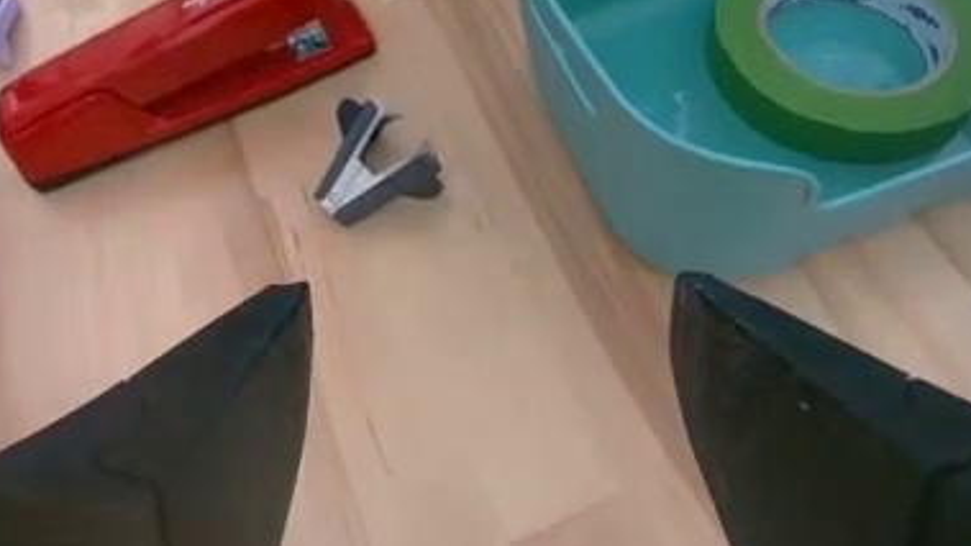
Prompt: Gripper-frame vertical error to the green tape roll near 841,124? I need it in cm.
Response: Move the gripper 4.9 centimeters down.

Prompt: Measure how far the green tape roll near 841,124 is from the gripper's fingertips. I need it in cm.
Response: Estimated at 29.0 centimeters.

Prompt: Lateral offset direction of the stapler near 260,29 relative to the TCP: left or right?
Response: Confirmed: left.

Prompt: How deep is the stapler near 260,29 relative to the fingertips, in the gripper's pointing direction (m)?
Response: Looks like 0.287 meters.

